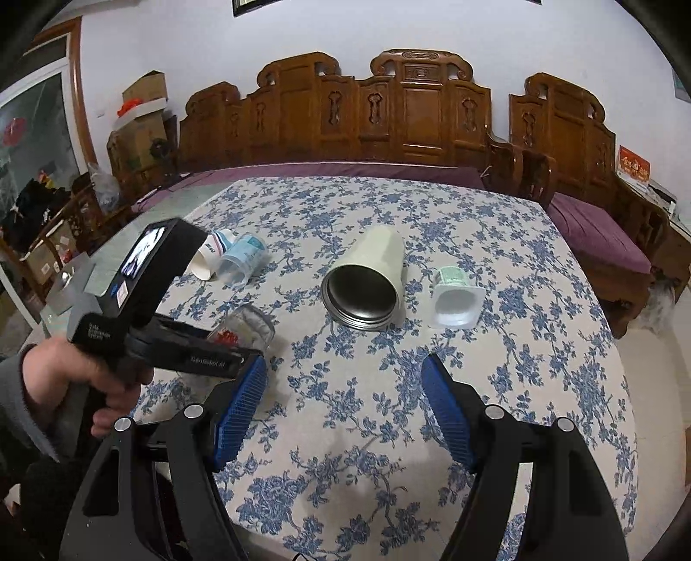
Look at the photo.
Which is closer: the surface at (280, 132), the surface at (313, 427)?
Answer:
the surface at (313, 427)
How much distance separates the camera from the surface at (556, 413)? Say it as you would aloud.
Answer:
twenty centimetres
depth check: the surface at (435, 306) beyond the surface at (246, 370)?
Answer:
yes
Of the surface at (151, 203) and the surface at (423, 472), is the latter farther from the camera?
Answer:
no
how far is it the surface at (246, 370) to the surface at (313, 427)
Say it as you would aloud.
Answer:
seventeen centimetres
